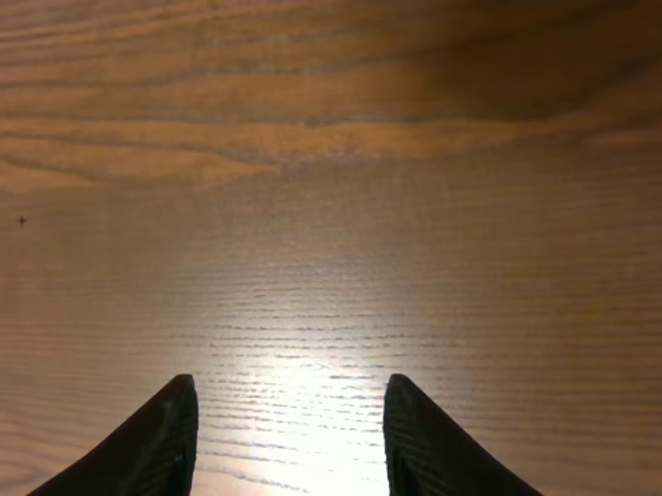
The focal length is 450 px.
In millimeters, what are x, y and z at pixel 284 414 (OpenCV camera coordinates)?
(-25, 90, 241)

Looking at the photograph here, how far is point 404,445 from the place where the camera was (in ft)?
0.264

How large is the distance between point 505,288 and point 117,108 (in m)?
0.219

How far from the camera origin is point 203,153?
229 mm

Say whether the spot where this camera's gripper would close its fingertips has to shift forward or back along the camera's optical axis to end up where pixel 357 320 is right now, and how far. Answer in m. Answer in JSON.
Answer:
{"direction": "forward", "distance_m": 0.135}

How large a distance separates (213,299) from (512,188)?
0.159 meters

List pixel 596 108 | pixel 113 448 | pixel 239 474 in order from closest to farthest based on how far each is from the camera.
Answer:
pixel 113 448
pixel 596 108
pixel 239 474

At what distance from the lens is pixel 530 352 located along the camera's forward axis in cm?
21.9

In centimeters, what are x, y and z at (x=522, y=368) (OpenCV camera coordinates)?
(9.0, 5.7, 22.1)

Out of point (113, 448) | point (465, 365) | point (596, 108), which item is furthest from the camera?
point (465, 365)

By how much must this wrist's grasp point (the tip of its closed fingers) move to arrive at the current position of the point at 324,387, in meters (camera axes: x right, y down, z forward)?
(0.005, 0.039, 0.142)

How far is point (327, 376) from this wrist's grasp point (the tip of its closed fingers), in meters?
0.145

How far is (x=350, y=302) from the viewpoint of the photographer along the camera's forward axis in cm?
22.8

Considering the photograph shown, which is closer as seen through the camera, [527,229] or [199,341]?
[527,229]

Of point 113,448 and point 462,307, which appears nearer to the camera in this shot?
point 113,448

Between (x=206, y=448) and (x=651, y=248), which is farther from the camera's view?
(x=206, y=448)

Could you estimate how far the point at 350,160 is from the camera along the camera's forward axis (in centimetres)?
21.9

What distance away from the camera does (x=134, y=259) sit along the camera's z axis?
0.242 m

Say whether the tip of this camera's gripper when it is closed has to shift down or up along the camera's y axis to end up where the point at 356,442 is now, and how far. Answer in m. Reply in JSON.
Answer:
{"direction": "down", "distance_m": 0.068}

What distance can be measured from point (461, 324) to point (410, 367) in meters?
0.033

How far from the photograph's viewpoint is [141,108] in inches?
9.07

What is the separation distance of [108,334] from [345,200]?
0.519ft

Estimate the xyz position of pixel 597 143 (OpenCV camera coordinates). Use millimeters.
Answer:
(115, -45, 204)

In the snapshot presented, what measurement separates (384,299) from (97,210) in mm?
166

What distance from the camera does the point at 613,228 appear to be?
20.8cm

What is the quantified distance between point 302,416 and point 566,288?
14.4 centimetres

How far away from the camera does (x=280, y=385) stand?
9.43 inches
